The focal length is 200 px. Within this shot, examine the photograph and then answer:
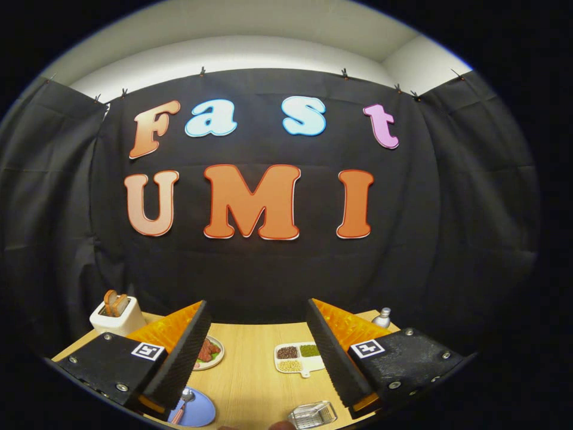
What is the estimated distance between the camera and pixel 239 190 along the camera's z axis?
0.693m

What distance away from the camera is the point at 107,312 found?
0.299m

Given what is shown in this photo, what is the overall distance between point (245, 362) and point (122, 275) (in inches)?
30.19

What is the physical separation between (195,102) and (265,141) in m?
0.419

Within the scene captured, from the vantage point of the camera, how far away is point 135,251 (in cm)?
67.2

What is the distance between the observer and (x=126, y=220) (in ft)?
2.185

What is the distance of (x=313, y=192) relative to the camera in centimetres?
72.6

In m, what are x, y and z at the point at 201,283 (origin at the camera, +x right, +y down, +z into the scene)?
(-0.341, 0.324, 0.698)

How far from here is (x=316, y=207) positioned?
72.9 centimetres

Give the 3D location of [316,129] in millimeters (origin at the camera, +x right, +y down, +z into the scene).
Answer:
(134, -401, 728)

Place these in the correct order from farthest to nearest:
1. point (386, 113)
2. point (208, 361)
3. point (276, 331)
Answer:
point (386, 113), point (276, 331), point (208, 361)

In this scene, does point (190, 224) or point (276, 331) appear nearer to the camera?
point (276, 331)

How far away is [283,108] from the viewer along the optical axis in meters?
0.715

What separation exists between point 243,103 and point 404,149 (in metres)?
0.778

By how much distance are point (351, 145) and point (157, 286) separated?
3.632 feet

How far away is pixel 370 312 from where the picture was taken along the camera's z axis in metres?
0.691

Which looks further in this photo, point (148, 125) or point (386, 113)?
point (386, 113)

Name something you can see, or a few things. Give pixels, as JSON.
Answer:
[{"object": "wire cutlery holder", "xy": [313, 415]}, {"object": "spoon", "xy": [182, 401]}]
